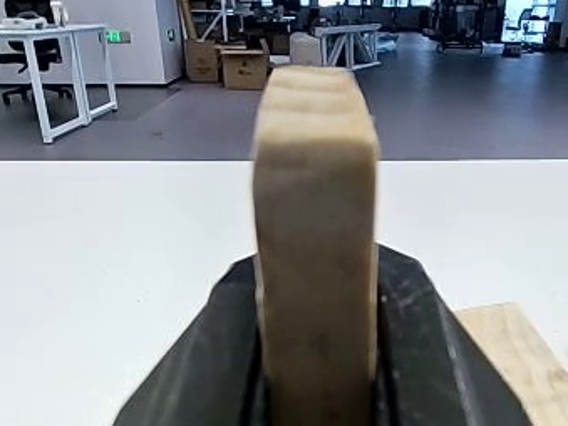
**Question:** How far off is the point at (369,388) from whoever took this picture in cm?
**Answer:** 6.1

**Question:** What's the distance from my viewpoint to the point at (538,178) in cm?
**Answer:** 45.5

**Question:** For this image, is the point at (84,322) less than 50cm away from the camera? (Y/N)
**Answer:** Y.

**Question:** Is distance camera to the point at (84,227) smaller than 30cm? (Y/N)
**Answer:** N.

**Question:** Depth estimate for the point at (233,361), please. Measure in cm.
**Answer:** 6.3

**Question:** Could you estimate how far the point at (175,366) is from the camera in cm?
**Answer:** 6.3

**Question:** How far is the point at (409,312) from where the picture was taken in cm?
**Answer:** 6.6

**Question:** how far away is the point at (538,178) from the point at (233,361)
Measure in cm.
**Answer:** 46.5

